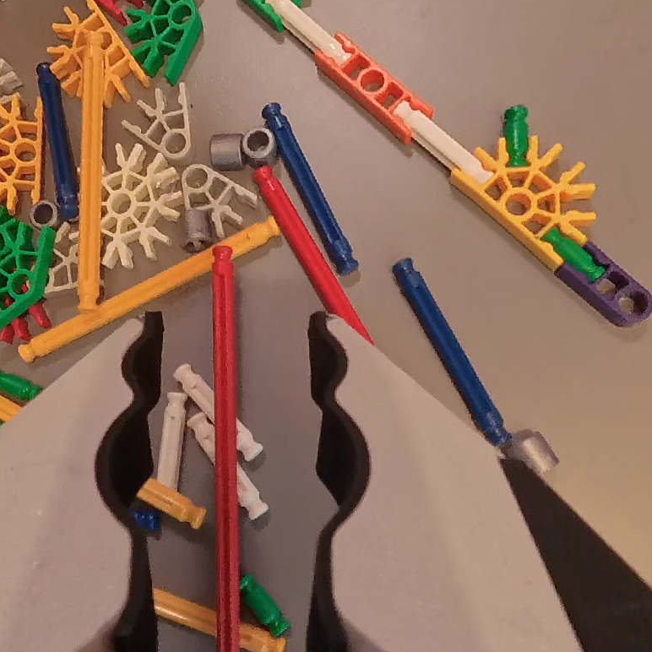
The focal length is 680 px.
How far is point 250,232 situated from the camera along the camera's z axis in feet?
0.644

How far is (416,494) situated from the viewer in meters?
0.088

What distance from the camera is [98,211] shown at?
199 millimetres

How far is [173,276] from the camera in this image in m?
0.196

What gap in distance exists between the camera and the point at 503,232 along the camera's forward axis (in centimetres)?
19.6

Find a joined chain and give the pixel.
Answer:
(390, 94)

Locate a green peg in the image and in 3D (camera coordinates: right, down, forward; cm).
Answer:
(263, 605), at (-1.8, 7.5, 17.4)

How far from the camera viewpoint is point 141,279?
20.3cm

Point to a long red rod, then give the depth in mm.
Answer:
[225,497], 177 mm
